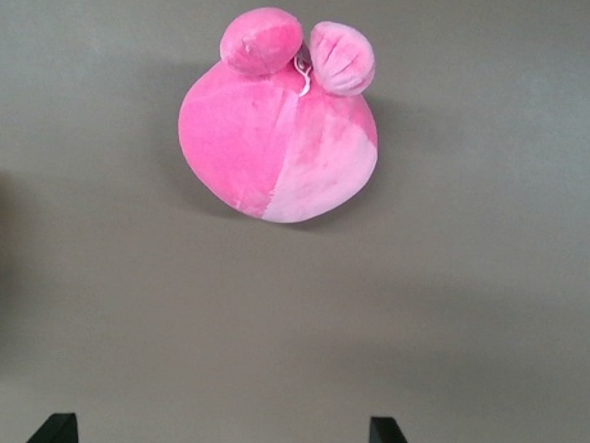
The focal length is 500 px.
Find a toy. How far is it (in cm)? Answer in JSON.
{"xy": [279, 137], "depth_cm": 38.9}
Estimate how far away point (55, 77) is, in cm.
52.6
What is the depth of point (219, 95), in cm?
40.9
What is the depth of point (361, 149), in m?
0.435
